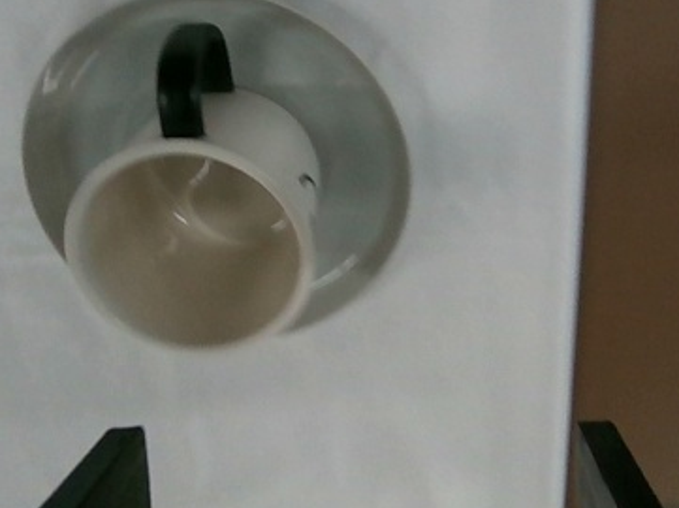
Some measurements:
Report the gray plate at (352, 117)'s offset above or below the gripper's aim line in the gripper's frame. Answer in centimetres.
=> up by 6.4 centimeters
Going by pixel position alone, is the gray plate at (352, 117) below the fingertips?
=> no
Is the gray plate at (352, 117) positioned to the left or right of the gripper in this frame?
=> left
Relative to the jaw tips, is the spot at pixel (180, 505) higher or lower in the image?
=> lower
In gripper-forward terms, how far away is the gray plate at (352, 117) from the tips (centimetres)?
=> approx. 18.8 centimeters
